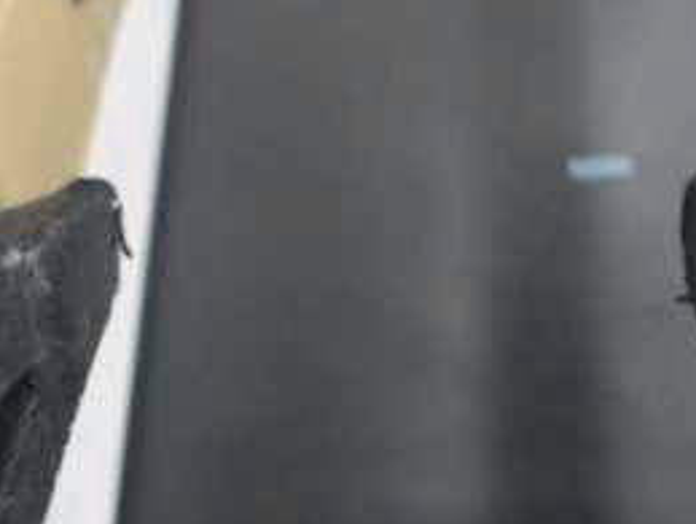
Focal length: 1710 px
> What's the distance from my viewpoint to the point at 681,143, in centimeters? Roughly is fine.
Roughly 55 cm.
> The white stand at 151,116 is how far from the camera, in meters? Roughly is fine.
0.56 m.
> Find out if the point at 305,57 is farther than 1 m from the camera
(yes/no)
no
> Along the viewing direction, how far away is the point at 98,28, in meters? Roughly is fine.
The depth is 0.48 m.
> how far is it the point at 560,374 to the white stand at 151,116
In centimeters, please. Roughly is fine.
Estimated: 16 cm.
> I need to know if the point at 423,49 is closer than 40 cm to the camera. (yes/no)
no
